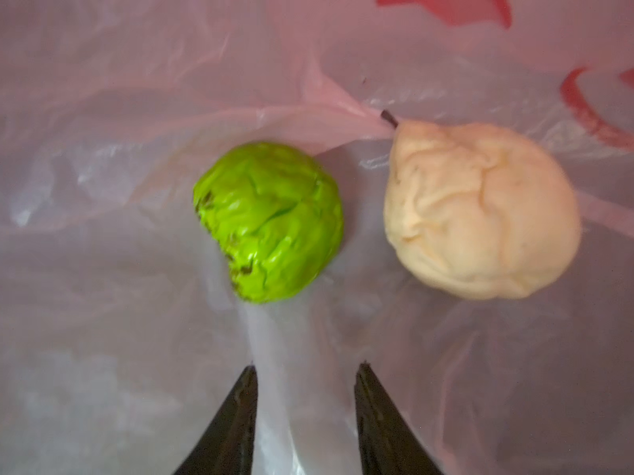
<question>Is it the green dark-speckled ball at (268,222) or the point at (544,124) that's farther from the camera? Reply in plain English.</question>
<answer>Of the pair the green dark-speckled ball at (268,222) and the point at (544,124), the one farther out is the point at (544,124).</answer>
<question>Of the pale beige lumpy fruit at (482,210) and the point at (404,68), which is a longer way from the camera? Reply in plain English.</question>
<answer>Ranking the pale beige lumpy fruit at (482,210) and the point at (404,68) by depth, the farther comes out as the point at (404,68).</answer>
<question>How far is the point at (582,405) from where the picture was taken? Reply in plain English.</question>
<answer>In camera coordinates, the point at (582,405) has a depth of 12.3 cm.</answer>
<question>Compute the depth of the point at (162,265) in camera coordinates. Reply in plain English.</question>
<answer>The distance between the lens and the point at (162,265) is 17.5 cm.</answer>
